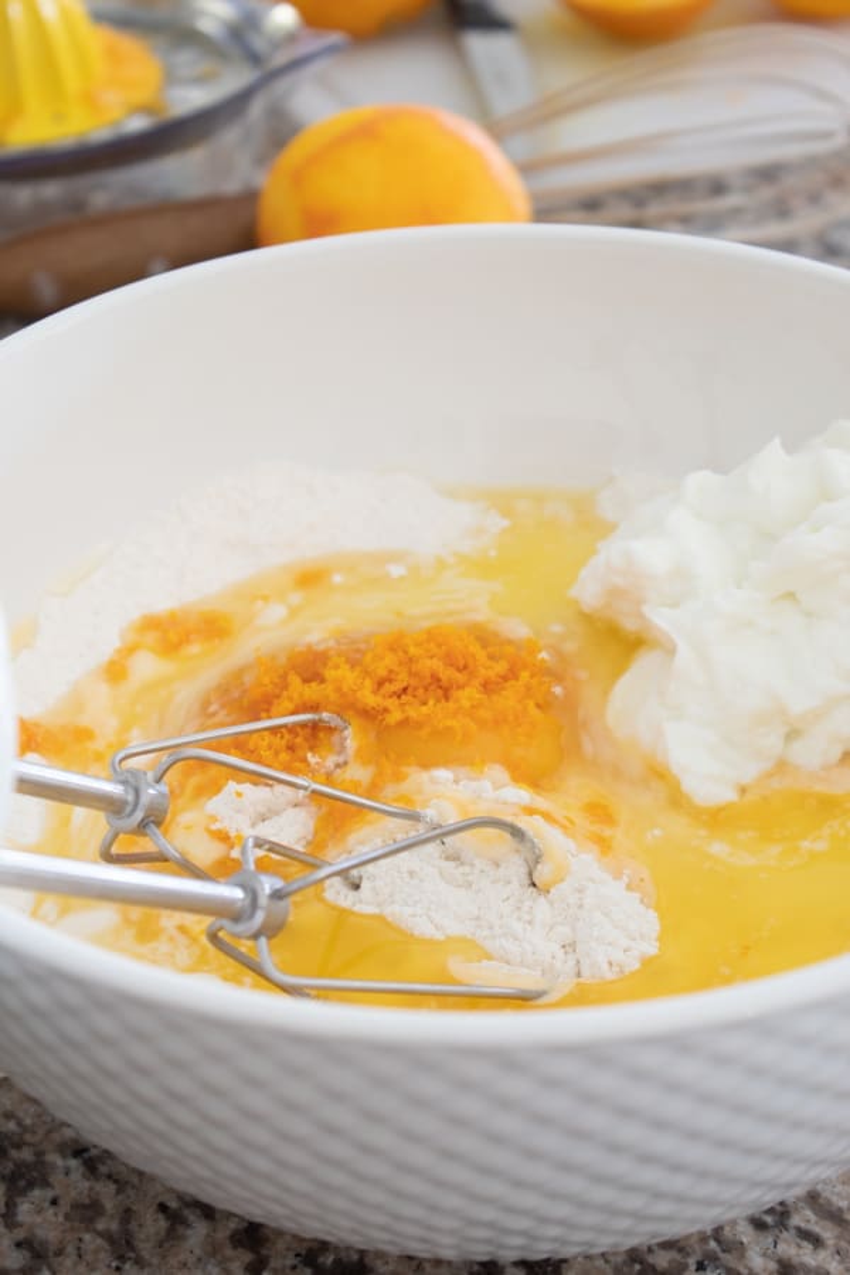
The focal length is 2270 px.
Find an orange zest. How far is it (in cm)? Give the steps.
Location: (403, 696)
Edges: (207, 701), (553, 693)
Apparent size = √((553 - 207)² + (701 - 693)²) = 346 px
True size ≈ 8.0 cm
Depth = focal length · true size / apparent size = 2270 · 8.0 / 346 = 52.5 cm
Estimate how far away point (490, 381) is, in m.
0.591
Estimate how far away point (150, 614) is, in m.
0.560
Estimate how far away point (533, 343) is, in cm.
58.6
